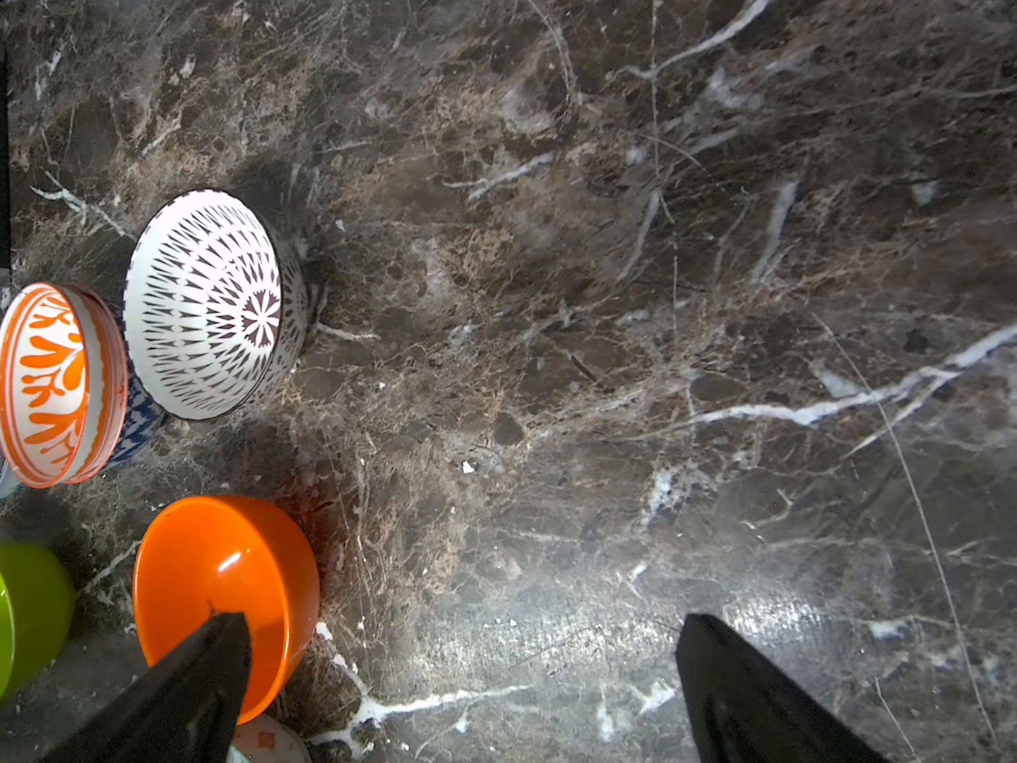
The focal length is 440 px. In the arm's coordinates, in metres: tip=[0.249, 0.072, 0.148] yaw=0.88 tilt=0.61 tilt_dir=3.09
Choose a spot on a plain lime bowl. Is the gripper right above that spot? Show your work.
Plain lime bowl: at (6, 570)
Going straight down, the gripper lands at: (567, 492)
Error right in the image ~ -0.382 m
Error up in the image ~ -0.073 m
Image right, in the arm's axes = (cos(yaw), sin(yaw)) = (cos(0.88), sin(0.88)) = (0.637, 0.771)
Image up, in the arm's axes = (-sin(yaw), cos(yaw)) = (-0.771, 0.637)
Move = error right * image right + error up * image up = -0.382 * (0.637, 0.771) + (-0.073) * (-0.771, 0.637) = (-0.187, -0.341) m
New position = tip + move = (0.249, 0.072) + (-0.187, -0.341) = (0.062, -0.269) m
Distance to move = sqrt((-0.187)**2 + (-0.341)**2) = 0.389 m
Lined up (within 0.02 m)? 0.389 >= 0.02, so no
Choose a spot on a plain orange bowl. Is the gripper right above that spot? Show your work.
Plain orange bowl: at (224, 556)
Going straight down, the gripper lands at: (567, 492)
Error right in the image ~ -0.204 m
Error up in the image ~ -0.049 m
Image right, in the arm's axes = (cos(yaw), sin(yaw)) = (cos(0.88), sin(0.88)) = (0.637, 0.771)
Image up, in the arm's axes = (-sin(yaw), cos(yaw)) = (-0.771, 0.637)
Move = error right * image right + error up * image up = -0.204 * (0.637, 0.771) + (-0.049) * (-0.771, 0.637) = (-0.092, -0.188) m
New position = tip + move = (0.249, 0.072) + (-0.092, -0.188) = (0.157, -0.116) m
Distance to move = sqrt((-0.092)**2 + (-0.188)**2) = 0.209 m
Lined up (within 0.02 m)? 0.209 >= 0.02, so no
